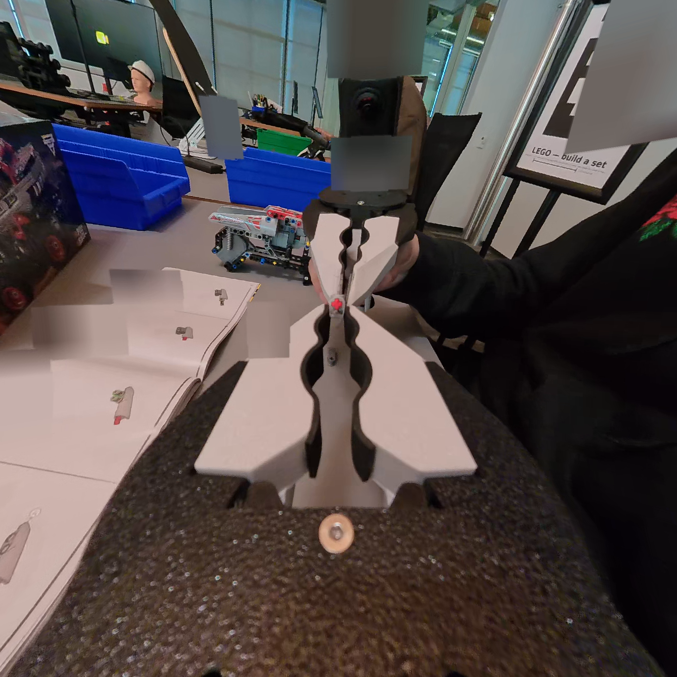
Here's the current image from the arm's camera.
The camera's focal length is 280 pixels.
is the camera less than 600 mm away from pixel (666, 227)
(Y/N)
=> Y
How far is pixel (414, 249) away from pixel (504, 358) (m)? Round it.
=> ~0.17 m
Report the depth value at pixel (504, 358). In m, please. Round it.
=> It's 0.34 m away.
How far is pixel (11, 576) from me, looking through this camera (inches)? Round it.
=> 5 in, roughly.
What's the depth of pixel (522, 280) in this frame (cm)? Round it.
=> It's 36 cm away.
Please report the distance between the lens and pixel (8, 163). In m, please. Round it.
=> 0.26 m or so.
